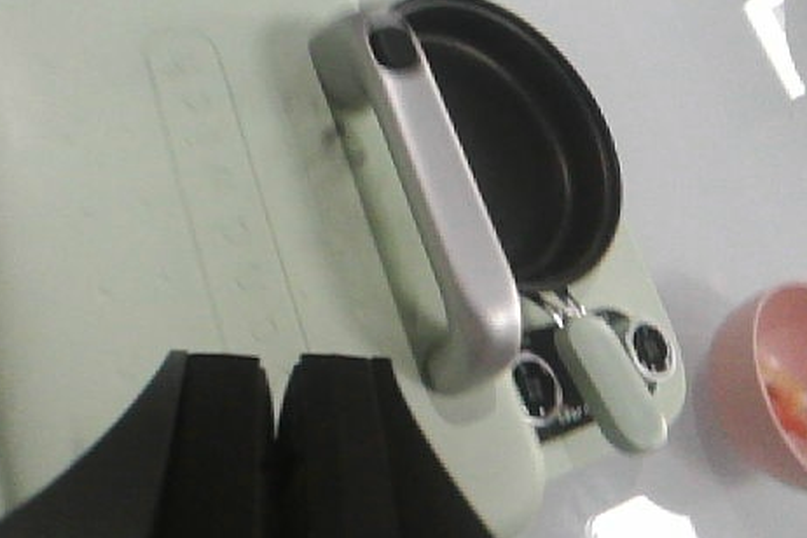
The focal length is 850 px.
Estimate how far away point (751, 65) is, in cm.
74.0
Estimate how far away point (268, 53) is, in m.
0.318
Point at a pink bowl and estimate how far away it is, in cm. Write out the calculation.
Position in the image: (786, 327)
Opposite edges: (773, 289), (773, 474)
Span in the image = 474 - 289 = 185 px
Real span: about 11.0 cm
Distance = focal length * real span / span in the image = 850 * 11.0 / 185 = 50.5 cm
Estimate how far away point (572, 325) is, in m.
0.385
